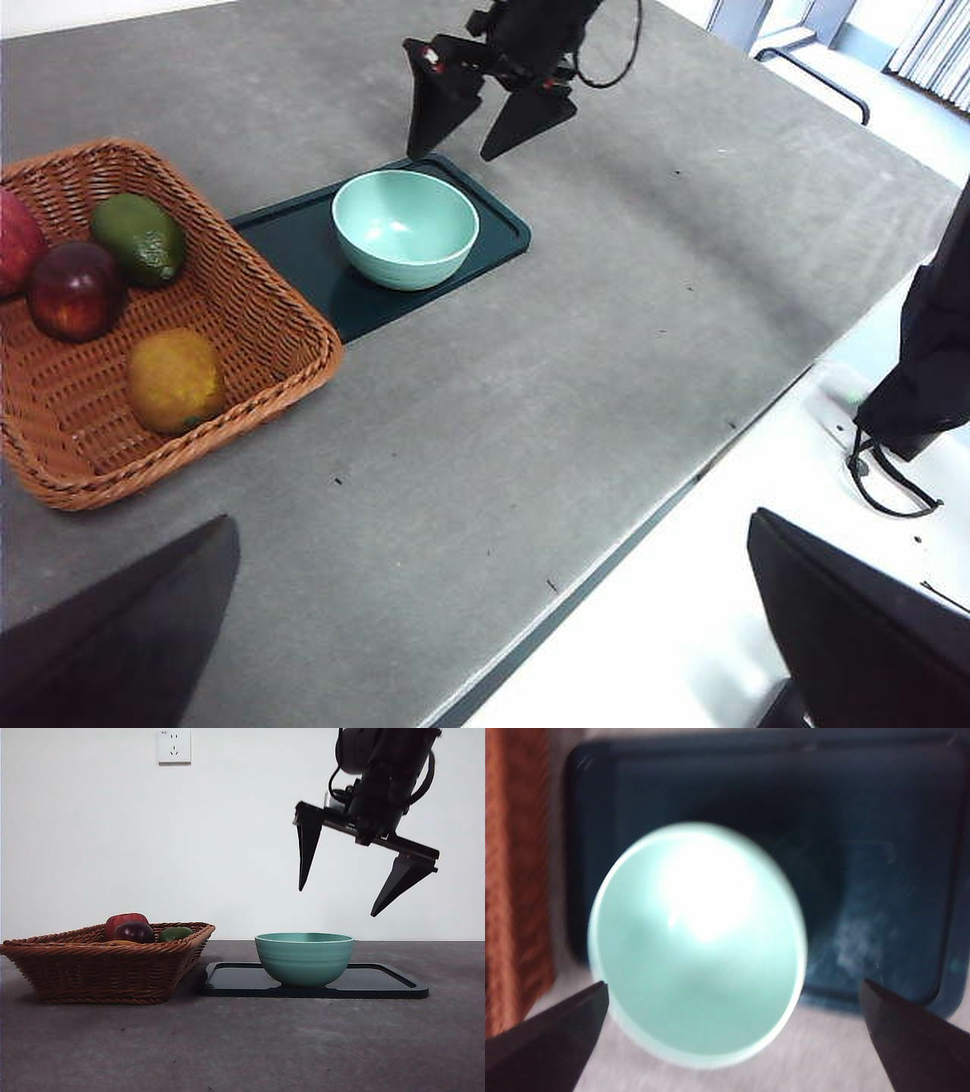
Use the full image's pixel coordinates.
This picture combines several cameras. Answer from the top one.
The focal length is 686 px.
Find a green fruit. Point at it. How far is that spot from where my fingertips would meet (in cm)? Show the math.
Where the fingertips would meet: pixel (501, 529), depth ~ 12.3 cm
Green fruit: pixel (141, 240), depth ~ 49.0 cm
Ahead = object depth - fingertip depth = 49.0 - 12.3 = 36.7 cm
Right of the fingertips ~ -25.2 cm
Down from the fingertips ~ -11.7 cm
Straight-line distance = sqrt(ahead**2 + right**2 + down**2) = sqrt(36.7**2 + (-25.2)**2 + (-11.7)**2) = 46.0 cm
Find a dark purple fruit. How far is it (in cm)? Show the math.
Pixel: (76, 288)
Edges: (76, 241), (76, 341)
Size in the image = 341 - 241 = 100 px
Physical size ~ 6.7 cm
Depth = focal length * physical size / size in the image = 686 * 6.7 / 100 = 46.0 cm
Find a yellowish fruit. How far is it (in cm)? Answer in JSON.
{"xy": [174, 383], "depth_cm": 42.6}
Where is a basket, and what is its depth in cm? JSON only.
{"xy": [290, 328], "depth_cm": 47.7}
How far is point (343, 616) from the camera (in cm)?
41.0
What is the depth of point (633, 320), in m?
0.626
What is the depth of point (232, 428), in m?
0.410
